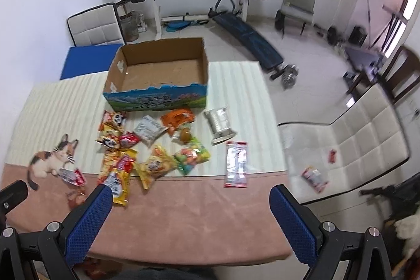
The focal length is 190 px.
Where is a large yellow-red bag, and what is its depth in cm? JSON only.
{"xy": [117, 172], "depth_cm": 48.9}
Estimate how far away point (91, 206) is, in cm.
9.0
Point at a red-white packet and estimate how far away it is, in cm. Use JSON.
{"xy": [72, 176], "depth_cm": 50.1}
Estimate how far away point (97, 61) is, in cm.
107.0
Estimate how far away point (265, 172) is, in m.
0.505
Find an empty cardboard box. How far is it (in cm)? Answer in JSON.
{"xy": [159, 73], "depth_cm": 69.5}
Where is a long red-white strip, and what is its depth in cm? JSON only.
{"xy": [237, 163], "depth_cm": 52.2}
